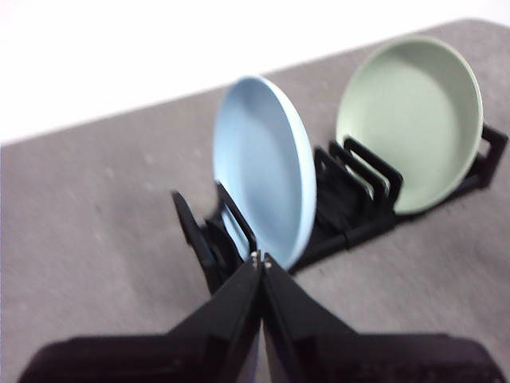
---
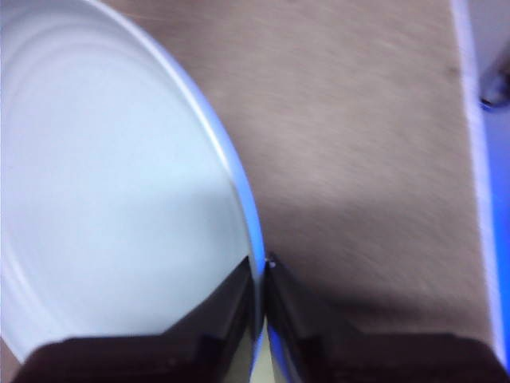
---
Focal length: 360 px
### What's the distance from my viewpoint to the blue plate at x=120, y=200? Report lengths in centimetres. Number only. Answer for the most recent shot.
16.3

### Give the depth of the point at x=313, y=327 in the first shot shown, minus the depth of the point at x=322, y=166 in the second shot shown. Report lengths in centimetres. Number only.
-19.4

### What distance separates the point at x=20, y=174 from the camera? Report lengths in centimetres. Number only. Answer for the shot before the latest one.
60.2

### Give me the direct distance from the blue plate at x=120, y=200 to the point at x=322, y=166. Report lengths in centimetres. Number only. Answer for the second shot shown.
15.8

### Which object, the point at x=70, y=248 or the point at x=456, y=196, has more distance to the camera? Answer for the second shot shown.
point at x=456, y=196

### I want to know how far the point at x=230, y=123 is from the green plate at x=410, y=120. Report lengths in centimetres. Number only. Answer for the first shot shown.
22.4

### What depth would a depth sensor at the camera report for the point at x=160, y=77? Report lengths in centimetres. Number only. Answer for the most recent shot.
13.2

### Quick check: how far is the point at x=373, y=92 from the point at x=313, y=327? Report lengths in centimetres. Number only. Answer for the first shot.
45.6

